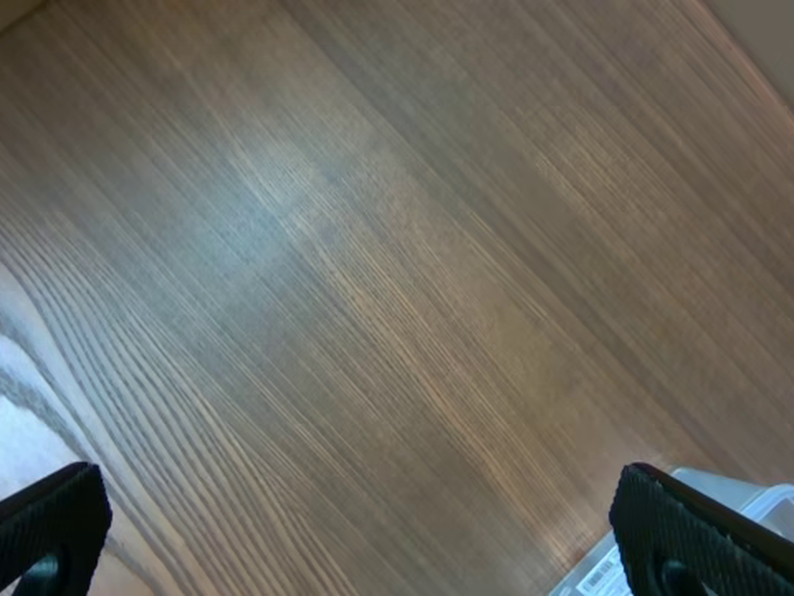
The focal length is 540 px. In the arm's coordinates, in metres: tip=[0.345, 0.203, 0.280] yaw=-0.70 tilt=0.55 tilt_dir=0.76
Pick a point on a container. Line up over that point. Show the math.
Container: pixel (784, 507)
Spot straight below the gripper: (335, 384)
Offset right in the image ≈ 0.268 m
Offset up in the image ≈ -0.066 m
Image right, in the arm's axes = (cos(yaw), sin(yaw)) = (cos(-0.70), sin(-0.70)) = (0.765, -0.644)
Image up, in the arm's axes = (-sin(yaw), cos(yaw)) = (0.644, 0.765)
Move = offset right × image right + offset up × image up = 0.268 × (0.765, -0.644) + (-0.066) × (0.644, 0.765) = (0.163, -0.223) m
Goal = tip + move = (0.345, 0.203) + (0.163, -0.223) = (0.508, -0.020) m
Length of the move = √(0.163² + (-0.223)²) = 0.276 m
Lined up to begin with (within 0.02 m)? 0.276 ≥ 0.02, so no
